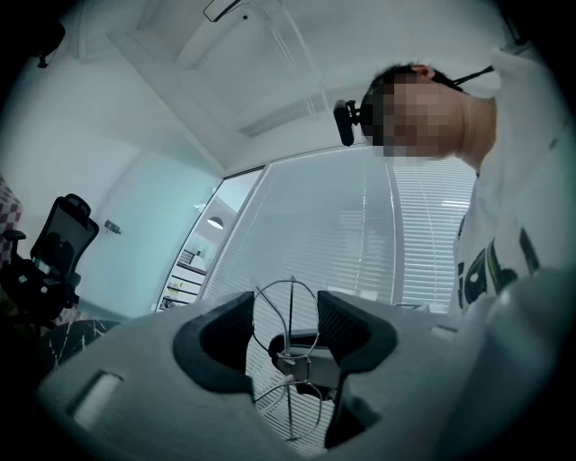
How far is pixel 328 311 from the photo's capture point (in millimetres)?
76

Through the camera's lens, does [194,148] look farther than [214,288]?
Yes

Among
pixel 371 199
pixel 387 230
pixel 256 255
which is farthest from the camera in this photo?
pixel 256 255

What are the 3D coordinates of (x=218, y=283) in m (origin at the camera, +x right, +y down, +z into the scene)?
(-0.498, 0.383, 0.866)

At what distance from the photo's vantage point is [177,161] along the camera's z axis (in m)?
1.43

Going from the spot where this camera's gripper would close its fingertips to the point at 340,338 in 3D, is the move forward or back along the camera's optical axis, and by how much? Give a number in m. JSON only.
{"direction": "back", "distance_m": 0.047}

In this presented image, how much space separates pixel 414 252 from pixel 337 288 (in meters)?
0.36

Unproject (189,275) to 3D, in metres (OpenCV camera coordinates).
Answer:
(-1.652, 0.780, 1.913)

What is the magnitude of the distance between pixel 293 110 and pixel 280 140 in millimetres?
414

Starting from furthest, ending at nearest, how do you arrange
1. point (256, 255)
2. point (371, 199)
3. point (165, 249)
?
point (165, 249) → point (256, 255) → point (371, 199)

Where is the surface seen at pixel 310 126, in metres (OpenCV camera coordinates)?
(0.245, -1.123, 1.265)

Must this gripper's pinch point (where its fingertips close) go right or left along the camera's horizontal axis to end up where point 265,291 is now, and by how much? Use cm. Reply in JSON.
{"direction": "left", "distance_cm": 12.5}

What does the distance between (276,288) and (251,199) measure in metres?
0.84

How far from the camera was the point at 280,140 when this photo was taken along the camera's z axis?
1524mm

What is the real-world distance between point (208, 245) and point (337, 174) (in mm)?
2691

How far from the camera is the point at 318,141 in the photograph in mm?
1187

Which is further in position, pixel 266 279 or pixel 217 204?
pixel 217 204

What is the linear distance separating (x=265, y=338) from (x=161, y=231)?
1.80 metres

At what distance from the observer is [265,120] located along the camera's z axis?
159.4 centimetres

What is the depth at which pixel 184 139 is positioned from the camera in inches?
56.46

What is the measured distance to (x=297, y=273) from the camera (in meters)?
0.65

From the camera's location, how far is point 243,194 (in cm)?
196.5

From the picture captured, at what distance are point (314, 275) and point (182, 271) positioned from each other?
2239 mm

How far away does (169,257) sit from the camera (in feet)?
4.83

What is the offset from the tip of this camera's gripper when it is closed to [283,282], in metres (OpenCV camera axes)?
(-0.035, 0.211, 0.540)

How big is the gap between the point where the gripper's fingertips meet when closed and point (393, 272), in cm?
54.7

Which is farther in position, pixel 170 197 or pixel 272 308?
pixel 170 197
